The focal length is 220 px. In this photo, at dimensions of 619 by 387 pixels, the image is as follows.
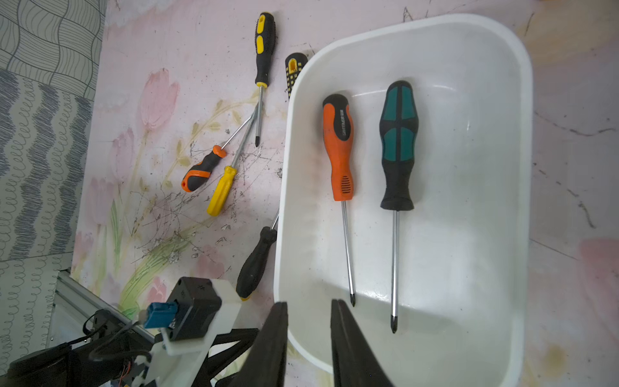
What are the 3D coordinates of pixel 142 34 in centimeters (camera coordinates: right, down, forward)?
(-33.0, -28.9, 43.6)

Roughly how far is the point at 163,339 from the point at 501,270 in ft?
0.801

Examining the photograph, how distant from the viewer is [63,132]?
0.497m

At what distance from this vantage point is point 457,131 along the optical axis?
0.633 feet

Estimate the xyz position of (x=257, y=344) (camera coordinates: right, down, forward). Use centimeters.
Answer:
(-1.6, 4.6, 6.9)

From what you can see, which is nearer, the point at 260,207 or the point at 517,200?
the point at 517,200

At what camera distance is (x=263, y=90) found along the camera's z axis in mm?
295

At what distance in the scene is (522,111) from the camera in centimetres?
12.6

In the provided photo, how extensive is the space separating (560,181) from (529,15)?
13.0 centimetres

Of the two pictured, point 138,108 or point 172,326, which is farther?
point 138,108

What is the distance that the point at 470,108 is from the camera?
187mm

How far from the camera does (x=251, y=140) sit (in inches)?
11.71

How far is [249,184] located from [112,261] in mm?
357

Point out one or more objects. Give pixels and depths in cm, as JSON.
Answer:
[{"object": "orange-handled screwdriver", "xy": [338, 144], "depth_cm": 21.1}, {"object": "storage box", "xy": [522, 134], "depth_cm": 12.5}, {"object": "green-handled screwdriver", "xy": [398, 134], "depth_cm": 18.5}]

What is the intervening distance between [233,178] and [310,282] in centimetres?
16.4

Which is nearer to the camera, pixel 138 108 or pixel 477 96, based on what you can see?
pixel 477 96

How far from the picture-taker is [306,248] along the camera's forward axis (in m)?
0.223

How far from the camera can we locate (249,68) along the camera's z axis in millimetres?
309
